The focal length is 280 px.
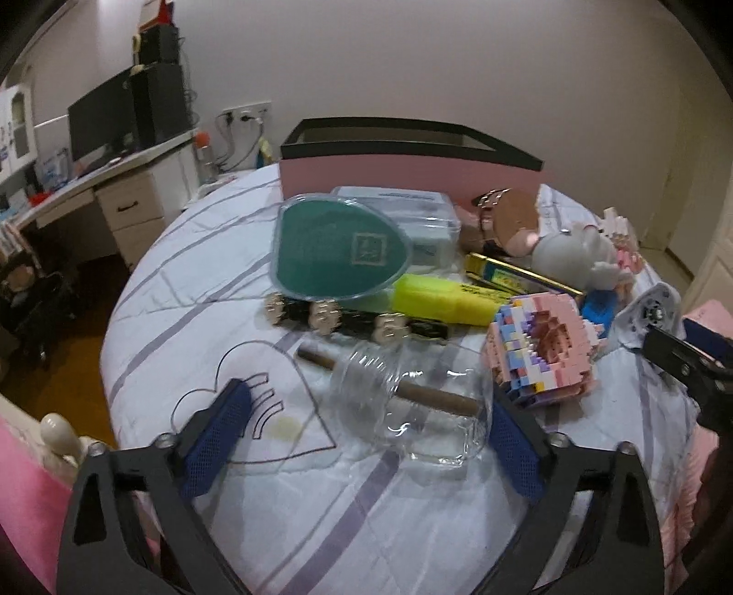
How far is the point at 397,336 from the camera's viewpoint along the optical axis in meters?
0.125

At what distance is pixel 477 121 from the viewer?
118.3 cm

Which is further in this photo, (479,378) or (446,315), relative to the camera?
(446,315)

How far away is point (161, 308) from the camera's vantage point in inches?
5.61

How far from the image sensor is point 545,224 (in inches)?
9.43

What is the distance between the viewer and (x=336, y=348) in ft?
0.413

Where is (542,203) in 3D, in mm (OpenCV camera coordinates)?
(228, -121, 283)

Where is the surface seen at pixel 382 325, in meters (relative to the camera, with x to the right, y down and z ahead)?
(0.010, 0.011, 0.124)

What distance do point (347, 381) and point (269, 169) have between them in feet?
1.111

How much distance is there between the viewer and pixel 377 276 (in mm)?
137

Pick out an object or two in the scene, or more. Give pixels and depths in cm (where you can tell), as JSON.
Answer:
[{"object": "desk", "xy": [92, 183]}, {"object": "brown stick", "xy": [316, 357], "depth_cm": 12.0}, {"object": "clear glass jar", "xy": [412, 403]}, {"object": "striped bedspread", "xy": [321, 527], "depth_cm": 7.0}]

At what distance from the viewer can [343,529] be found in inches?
2.72

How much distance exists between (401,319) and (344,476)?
72 millimetres

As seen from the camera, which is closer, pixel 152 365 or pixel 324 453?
pixel 324 453

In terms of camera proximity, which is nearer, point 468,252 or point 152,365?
point 152,365

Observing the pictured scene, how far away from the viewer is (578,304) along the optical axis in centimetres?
11.5

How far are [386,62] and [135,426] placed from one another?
1.471 metres

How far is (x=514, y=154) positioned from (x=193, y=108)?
1430 mm
